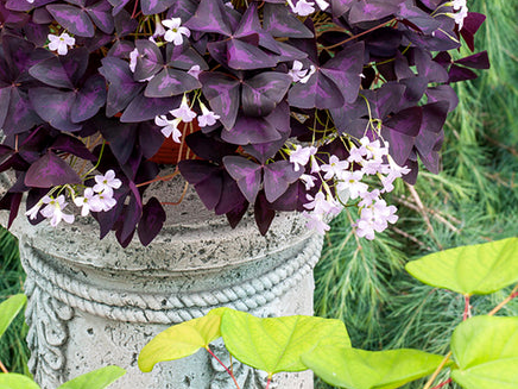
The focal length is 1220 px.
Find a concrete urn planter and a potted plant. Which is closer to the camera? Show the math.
Concrete urn planter: pixel (155, 299), depth: about 97.6 cm
Potted plant: pixel (181, 5), depth: about 82.4 cm
Depths: 82.4 < 97.6
Closer to the camera: potted plant
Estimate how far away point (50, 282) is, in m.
1.026
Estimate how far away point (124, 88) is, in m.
0.809
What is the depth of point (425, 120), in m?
0.896
